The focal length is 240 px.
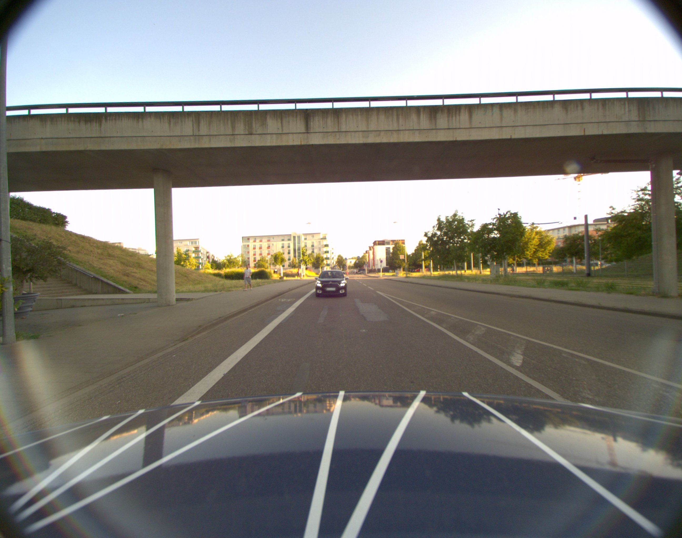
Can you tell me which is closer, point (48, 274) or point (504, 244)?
point (48, 274)

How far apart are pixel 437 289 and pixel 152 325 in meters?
16.7

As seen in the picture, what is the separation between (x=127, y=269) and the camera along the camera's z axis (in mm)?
18683

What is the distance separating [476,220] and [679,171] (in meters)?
15.5

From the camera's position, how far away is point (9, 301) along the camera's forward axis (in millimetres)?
4962

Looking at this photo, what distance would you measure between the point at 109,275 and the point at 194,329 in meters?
14.7

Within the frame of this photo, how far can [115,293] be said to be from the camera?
14.4 meters

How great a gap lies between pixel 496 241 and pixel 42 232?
34.3m

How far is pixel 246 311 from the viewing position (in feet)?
29.4

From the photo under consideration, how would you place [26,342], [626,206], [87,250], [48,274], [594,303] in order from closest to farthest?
[26,342] → [48,274] → [594,303] → [87,250] → [626,206]

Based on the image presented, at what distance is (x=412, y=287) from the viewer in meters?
19.7

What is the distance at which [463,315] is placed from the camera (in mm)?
8104

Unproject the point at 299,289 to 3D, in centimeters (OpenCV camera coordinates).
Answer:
(-335, 142, 1894)

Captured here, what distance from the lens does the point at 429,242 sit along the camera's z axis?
28781 millimetres

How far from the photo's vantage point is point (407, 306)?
997 cm

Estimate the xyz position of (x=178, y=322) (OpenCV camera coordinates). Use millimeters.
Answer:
(-4911, 1537, 7181)

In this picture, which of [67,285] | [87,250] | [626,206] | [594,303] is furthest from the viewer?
[626,206]

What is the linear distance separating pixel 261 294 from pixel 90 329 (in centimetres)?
802

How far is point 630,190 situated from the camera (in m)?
22.6

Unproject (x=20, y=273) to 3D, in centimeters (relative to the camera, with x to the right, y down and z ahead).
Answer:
(-1084, 6, 806)

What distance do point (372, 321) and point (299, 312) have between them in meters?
3.15

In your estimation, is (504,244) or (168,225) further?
(504,244)
